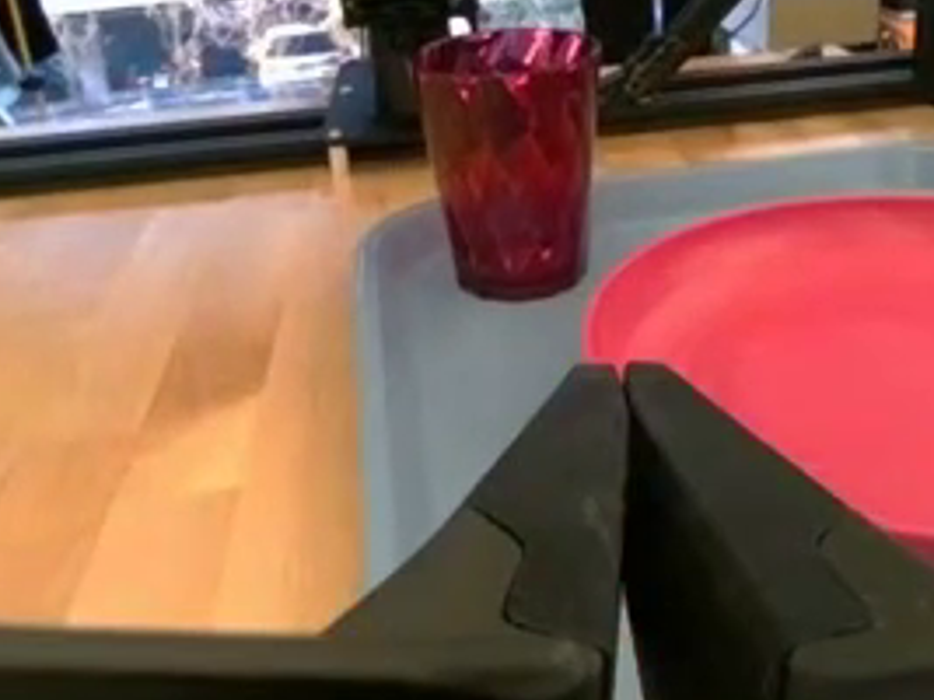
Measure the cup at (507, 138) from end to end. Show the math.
Real span ≈ 12.9 cm
Opposite edges: (507, 33), (507, 299)
Span in pixels = 299 − 33 = 266 px
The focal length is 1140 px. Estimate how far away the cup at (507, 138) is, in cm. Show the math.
Depth = focal length × real span ÷ span in pixels = 1140 × 12.9 ÷ 266 = 55.3 cm
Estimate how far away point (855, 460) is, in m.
0.40
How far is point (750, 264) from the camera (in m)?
0.51
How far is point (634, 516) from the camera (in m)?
0.09
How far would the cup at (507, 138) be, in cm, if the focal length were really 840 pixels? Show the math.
Depth = focal length × real span ÷ span in pixels = 840 × 12.9 ÷ 266 = 40.7 cm
